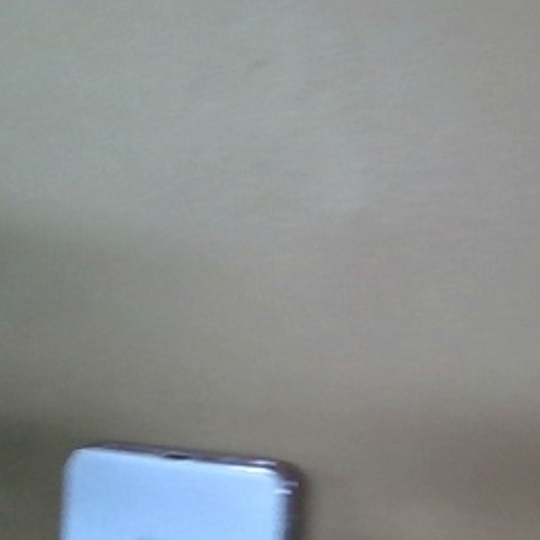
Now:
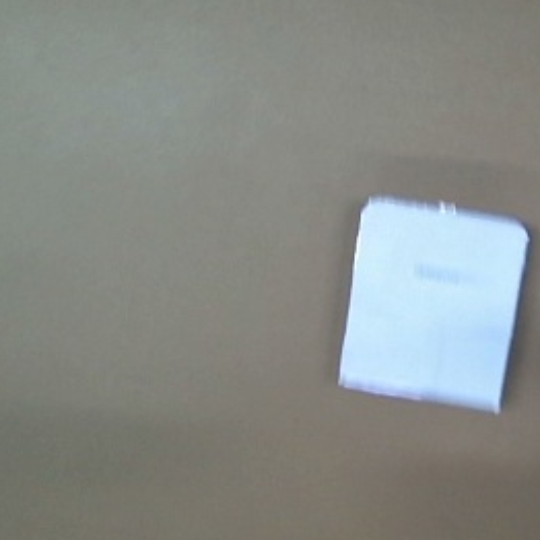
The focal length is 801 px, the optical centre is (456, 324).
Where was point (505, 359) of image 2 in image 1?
out of view
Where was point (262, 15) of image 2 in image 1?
out of view
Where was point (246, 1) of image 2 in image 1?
out of view
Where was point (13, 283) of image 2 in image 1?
out of view
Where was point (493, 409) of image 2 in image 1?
out of view
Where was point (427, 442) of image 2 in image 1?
out of view
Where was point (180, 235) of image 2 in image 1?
out of view
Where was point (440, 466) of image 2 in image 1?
out of view
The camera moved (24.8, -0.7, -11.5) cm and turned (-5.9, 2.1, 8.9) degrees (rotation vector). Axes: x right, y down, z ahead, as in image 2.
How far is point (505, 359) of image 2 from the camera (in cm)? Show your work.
In image 1: out of view, so can't triangulate
Depth by eye ≈ 36.2 cm
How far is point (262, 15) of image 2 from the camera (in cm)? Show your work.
In image 1: out of view, so can't triangulate
Depth by eye ≈ 35.5 cm
